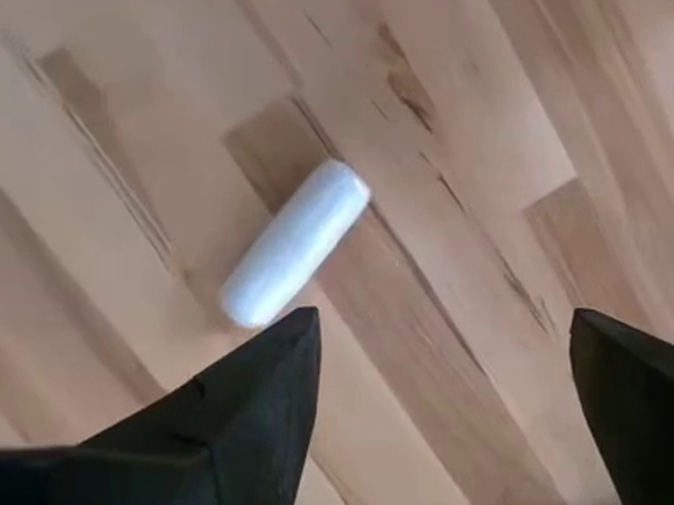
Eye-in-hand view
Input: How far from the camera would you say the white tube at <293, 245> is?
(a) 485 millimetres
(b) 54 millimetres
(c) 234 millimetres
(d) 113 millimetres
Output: c
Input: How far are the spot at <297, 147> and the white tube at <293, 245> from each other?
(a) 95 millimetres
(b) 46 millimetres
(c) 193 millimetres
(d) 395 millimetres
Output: b
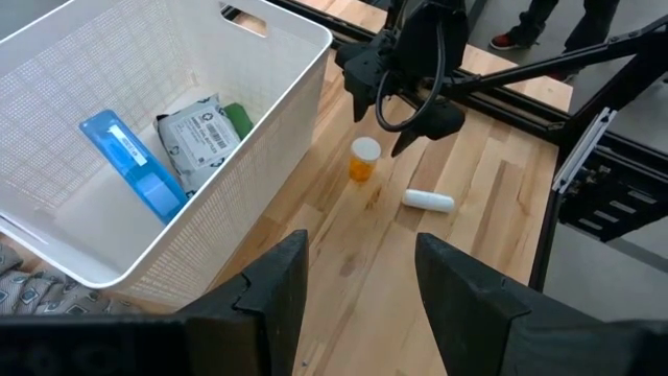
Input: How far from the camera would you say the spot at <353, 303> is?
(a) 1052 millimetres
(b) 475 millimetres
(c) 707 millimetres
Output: b
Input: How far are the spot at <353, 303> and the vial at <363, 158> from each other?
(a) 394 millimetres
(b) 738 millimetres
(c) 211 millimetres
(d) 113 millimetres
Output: c
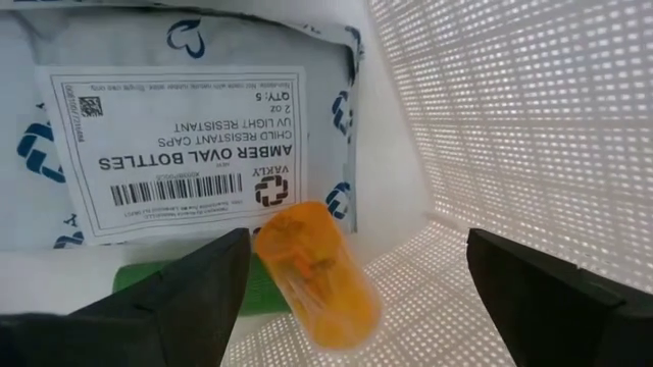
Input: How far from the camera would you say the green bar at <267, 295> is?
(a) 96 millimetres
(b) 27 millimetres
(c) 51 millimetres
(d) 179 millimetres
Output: d
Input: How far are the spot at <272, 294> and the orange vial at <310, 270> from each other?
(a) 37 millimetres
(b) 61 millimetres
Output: a
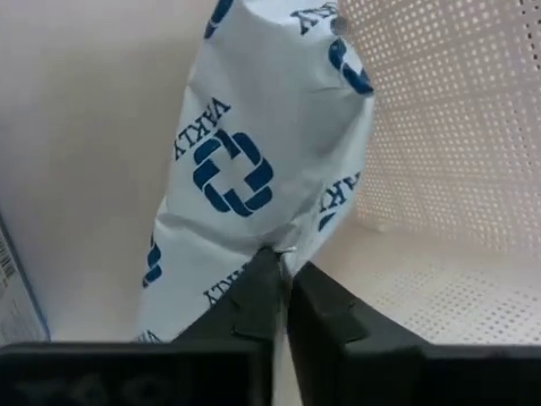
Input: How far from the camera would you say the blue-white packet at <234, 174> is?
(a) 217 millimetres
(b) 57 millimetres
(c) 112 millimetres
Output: c
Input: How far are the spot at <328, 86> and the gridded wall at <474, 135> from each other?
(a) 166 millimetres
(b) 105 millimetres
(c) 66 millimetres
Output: b
